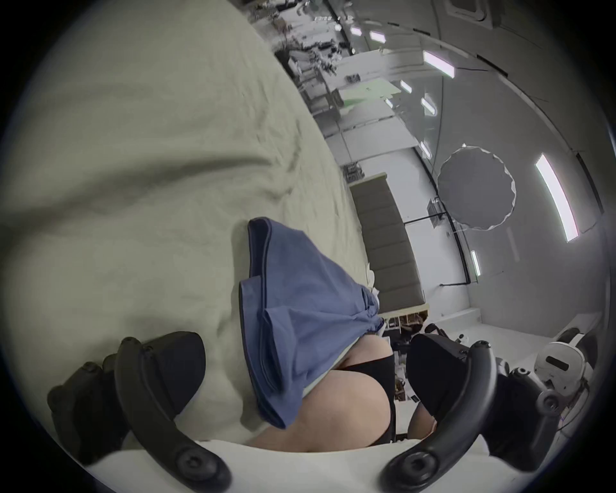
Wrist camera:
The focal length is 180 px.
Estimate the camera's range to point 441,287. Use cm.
573
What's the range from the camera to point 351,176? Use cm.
1035
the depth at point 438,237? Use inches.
243
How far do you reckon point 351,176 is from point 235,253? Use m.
11.42
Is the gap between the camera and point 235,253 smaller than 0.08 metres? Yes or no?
no
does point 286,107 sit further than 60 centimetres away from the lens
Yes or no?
no
